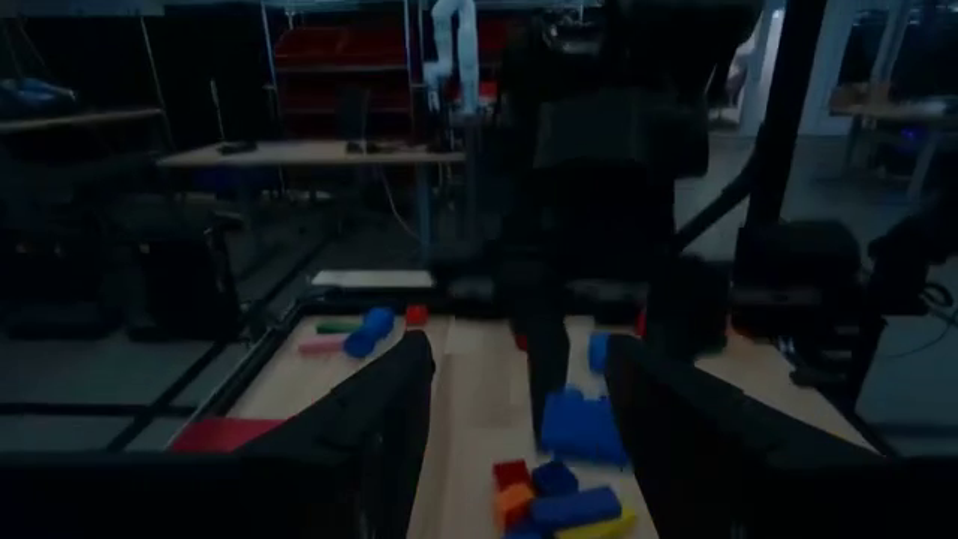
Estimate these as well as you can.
1. Straight-line distance, gripper fingertips to the blue block at (590,506), in mm? Number only.
366
2. fingertips to the small orange block at (514,500) under 200 mm? Write 1 for yes and 0 for no.
0
